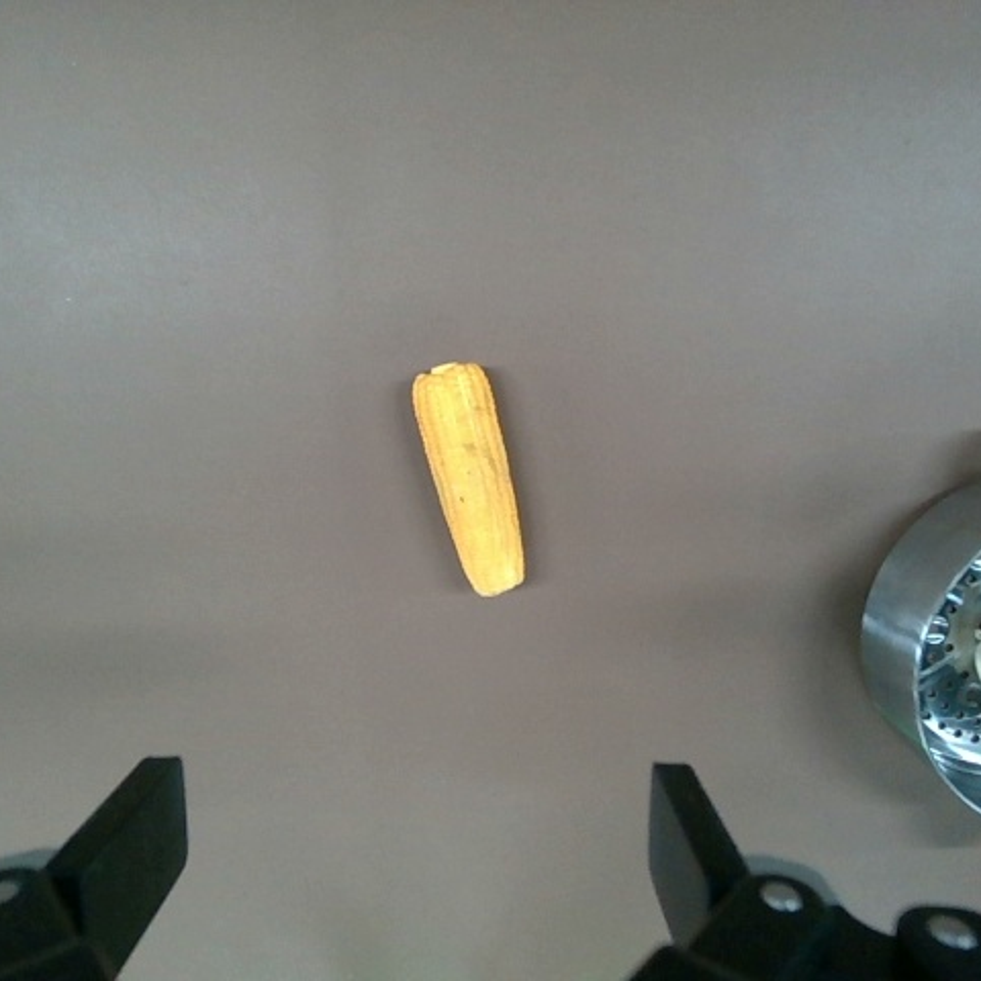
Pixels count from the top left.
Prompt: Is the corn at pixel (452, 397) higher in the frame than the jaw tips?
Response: yes

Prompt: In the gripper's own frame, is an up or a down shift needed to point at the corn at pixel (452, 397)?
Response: up

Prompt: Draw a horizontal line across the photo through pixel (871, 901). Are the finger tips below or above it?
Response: above

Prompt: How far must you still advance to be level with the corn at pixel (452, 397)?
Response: ~0.346 meters

